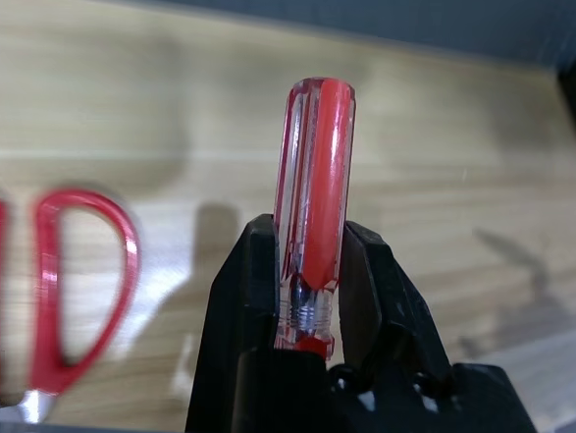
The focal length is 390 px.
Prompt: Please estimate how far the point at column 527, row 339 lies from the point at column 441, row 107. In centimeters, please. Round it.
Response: 18 centimeters

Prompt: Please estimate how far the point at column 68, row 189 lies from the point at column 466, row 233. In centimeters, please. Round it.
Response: 25 centimeters

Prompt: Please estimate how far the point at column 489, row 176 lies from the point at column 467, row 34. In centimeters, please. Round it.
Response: 12 centimeters

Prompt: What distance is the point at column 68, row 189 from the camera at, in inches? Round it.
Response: 7 inches

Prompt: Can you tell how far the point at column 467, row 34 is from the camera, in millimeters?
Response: 313 millimeters

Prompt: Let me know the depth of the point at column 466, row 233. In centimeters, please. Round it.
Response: 27 centimeters

